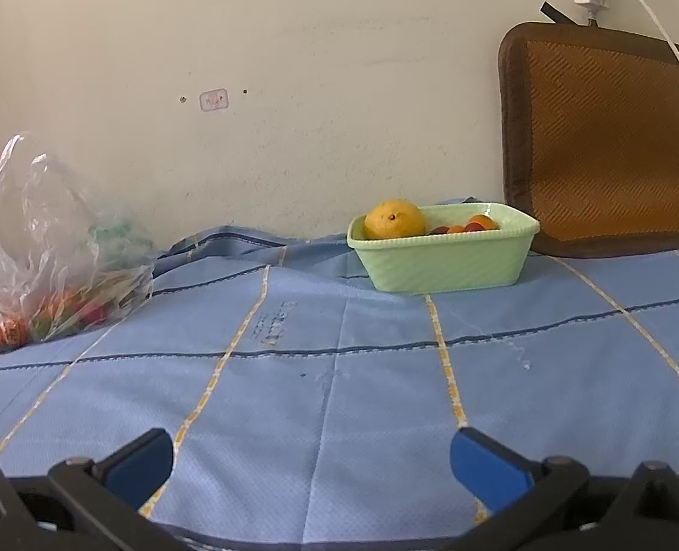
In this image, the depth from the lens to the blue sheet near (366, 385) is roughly 26.2cm.
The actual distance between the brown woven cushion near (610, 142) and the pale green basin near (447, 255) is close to 35.3cm.
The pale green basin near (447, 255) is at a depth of 35.6cm.
